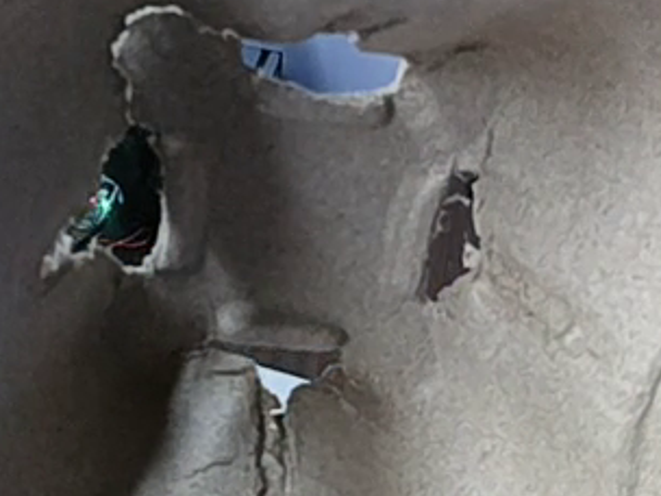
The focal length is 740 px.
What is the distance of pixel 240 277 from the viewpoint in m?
0.113

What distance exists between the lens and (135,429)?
10.4cm

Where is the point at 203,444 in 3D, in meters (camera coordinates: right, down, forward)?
(-0.018, 0.029, 0.104)

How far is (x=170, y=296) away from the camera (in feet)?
0.366

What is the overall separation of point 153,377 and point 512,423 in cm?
5.3

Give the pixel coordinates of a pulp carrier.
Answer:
(307, 157)

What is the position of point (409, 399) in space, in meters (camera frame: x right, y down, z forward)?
(0.012, 0.023, 0.109)

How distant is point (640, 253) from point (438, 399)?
0.125ft

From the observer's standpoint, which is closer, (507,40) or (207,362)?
(507,40)

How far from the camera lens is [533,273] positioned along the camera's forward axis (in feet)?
0.313

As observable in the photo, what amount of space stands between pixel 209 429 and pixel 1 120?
0.185 ft

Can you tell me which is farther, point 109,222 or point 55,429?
point 109,222

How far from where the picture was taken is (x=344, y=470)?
105 mm

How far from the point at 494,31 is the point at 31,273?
59mm

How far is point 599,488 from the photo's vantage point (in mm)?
88

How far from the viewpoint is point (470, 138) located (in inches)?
3.84

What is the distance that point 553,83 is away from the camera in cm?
8.3

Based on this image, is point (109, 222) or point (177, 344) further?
point (109, 222)
